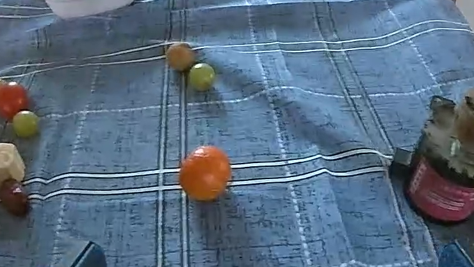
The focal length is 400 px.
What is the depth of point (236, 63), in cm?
33.8
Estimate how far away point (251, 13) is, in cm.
40.3
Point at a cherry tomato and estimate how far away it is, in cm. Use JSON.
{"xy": [10, 99], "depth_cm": 28.2}
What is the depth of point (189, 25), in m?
0.39
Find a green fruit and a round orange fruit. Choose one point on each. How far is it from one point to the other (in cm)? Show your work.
Green fruit: pixel (27, 124), depth ≈ 27.6 cm
Round orange fruit: pixel (205, 171), depth ≈ 23.1 cm
Gap across the image ≈ 16.0 cm
Depth gap = 27.6 - 23.1 = 4.5 cm
Straight-line distance = √(gap across the image² + depth gap²) = √(16.0² + 4.5²) = 16.6 cm
